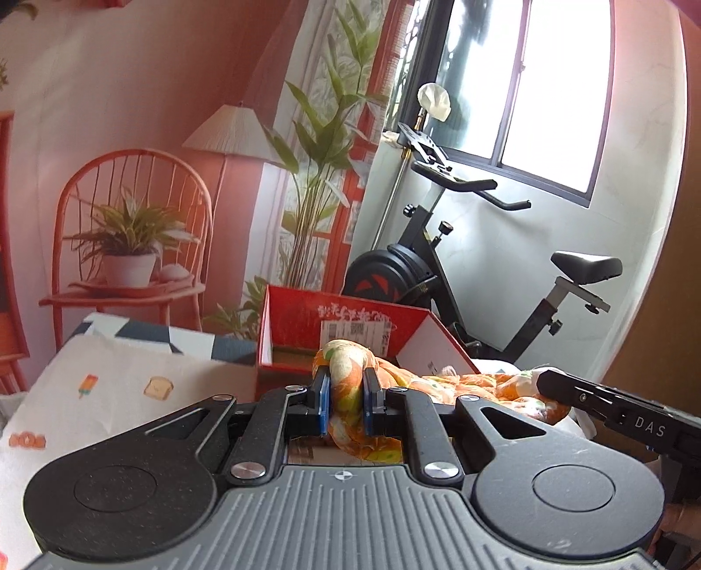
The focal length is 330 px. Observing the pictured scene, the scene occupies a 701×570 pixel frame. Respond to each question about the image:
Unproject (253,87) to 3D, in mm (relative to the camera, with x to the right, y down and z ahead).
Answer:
(-223, -507, 659)

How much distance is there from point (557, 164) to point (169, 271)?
153.6cm

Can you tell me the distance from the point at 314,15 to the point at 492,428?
3.194 feet

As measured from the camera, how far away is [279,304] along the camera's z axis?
0.553 metres

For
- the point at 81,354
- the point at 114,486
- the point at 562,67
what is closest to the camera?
the point at 114,486

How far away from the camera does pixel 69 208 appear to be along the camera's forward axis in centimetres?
50.5

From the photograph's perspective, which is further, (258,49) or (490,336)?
(490,336)

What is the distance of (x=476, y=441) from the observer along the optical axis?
2.91 inches

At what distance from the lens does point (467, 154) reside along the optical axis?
1.434 metres

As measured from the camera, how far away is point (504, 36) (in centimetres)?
116.3

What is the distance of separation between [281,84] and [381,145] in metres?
0.819

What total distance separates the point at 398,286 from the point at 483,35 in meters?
1.514

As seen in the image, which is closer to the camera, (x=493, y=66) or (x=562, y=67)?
(x=562, y=67)

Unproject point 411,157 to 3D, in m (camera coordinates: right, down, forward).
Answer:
(0.334, -0.690, 1.503)

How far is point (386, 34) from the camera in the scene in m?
0.792

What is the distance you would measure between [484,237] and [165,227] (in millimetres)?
1203

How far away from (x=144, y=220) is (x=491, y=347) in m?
1.114

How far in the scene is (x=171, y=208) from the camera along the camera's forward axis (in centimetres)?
68.3

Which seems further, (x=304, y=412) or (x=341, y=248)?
(x=341, y=248)

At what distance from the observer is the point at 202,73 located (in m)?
0.565

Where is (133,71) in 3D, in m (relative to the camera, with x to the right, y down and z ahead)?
(-0.447, -0.477, 0.461)

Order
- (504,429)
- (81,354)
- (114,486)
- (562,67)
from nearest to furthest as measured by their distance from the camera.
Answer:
(114,486) → (504,429) → (81,354) → (562,67)

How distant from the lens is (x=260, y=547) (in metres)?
0.039
